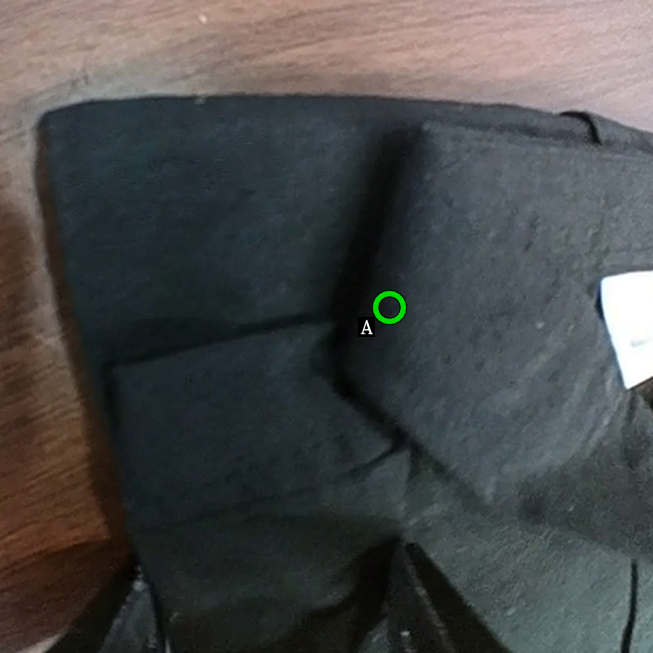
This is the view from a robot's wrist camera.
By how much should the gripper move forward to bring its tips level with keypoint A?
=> 0.028 metres.
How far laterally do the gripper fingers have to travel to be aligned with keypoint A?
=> Right 0.020 metres.
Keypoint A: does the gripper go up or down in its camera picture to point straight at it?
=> Up.
